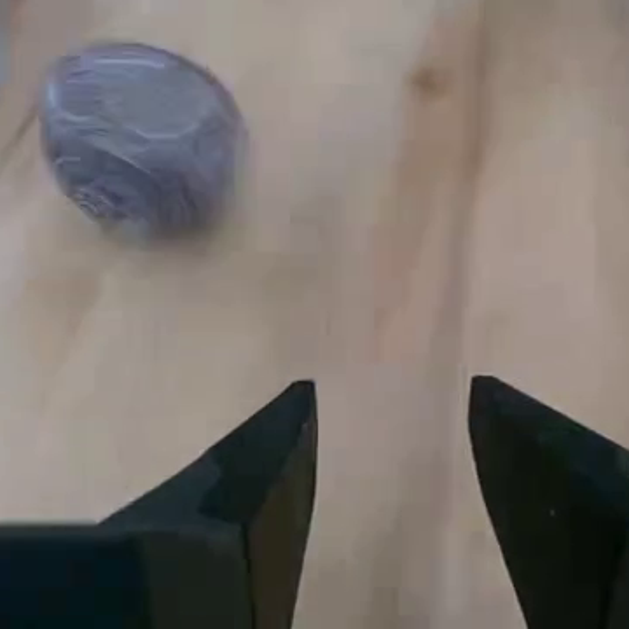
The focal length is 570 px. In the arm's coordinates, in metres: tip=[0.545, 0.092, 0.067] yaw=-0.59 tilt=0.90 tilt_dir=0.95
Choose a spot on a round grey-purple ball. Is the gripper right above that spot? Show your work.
Round grey-purple ball: pixel (145, 135)
Where the gripper would land: (368, 494)
Gap right in the image ≈ -0.069 m
Gap up in the image ≈ 0.091 m
Image right, in the arm's axes = (cos(yaw), sin(yaw)) = (cos(-0.59), sin(-0.59)) = (0.831, -0.556)
Image up, in the arm's axes = (-sin(yaw), cos(yaw)) = (0.556, 0.831)
Move = gap right · image right + gap up · image up = -0.069 · (0.831, -0.556) + 0.091 · (0.556, 0.831) = (-0.007, 0.114) m
Target = tip + move = (0.545, 0.092) + (-0.007, 0.114) = (0.538, 0.206) m
Length of the move = √((-0.007)² + 0.114²) = 0.114 m
Lined up (within 0.02 m)? 0.114 ≥ 0.02, so no
